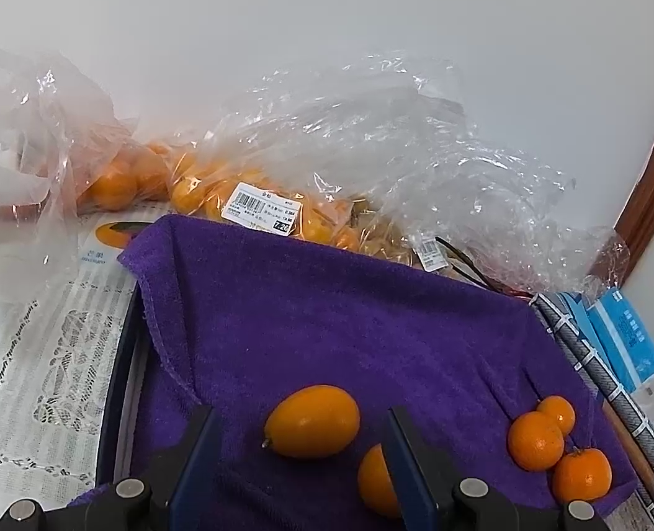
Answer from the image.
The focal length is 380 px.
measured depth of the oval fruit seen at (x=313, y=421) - 14.5 cm
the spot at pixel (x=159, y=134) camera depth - 32.8 cm
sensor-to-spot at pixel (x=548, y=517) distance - 6.4 cm
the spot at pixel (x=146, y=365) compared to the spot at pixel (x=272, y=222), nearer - The spot at pixel (x=146, y=365)
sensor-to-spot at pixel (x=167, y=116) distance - 33.2 cm
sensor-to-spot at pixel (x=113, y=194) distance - 26.3 cm
